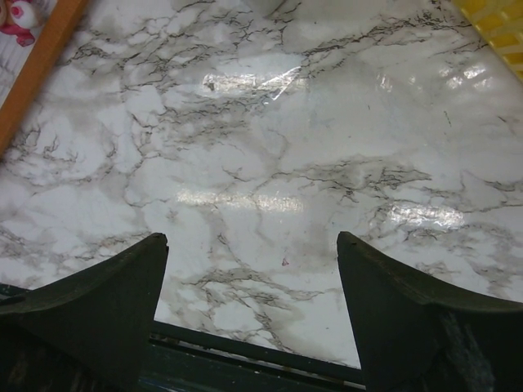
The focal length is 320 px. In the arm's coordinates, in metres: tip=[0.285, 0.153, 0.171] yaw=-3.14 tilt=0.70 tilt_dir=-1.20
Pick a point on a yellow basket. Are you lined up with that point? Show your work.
Yellow basket: at (496, 18)
Going straight down, the gripper lands at: (306, 182)
Error right in the image ≈ 0.118 m
Error up in the image ≈ 0.110 m
Image right, in the arm's axes = (cos(yaw), sin(yaw)) = (cos(-3.14), sin(-3.14)) = (-1.000, -0.002)
Image up, in the arm's axes = (-sin(yaw), cos(yaw)) = (0.002, -1.000)
Move = error right × image right + error up × image up = 0.118 × (-1.000, -0.002) + 0.110 × (0.002, -1.000) = (-0.118, -0.110) m
New position = tip + move = (0.285, 0.153) + (-0.118, -0.110) = (0.167, 0.043) m
Length of the move = √((-0.118)² + (-0.110)²) = 0.161 m
Lined up (within 0.02 m)? 0.161 ≥ 0.02, so no
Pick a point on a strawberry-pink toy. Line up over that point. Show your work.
Strawberry-pink toy: at (19, 15)
Going straight down, the gripper lands at: (306, 182)
Error right in the image ≈ -0.251 m
Error up in the image ≈ 0.149 m
Image right, in the arm's axes = (cos(yaw), sin(yaw)) = (cos(-3.14), sin(-3.14)) = (-1.000, -0.002)
Image up, in the arm's axes = (-sin(yaw), cos(yaw)) = (0.002, -1.000)
Move = error right × image right + error up × image up = -0.251 × (-1.000, -0.002) + 0.149 × (0.002, -1.000) = (0.251, -0.148) m
New position = tip + move = (0.285, 0.153) + (0.251, -0.148) = (0.536, 0.005) m
Length of the move = √(0.251² + (-0.148)²) = 0.291 m
Already lined up (within 0.02 m)? 0.291 ≥ 0.02, so no
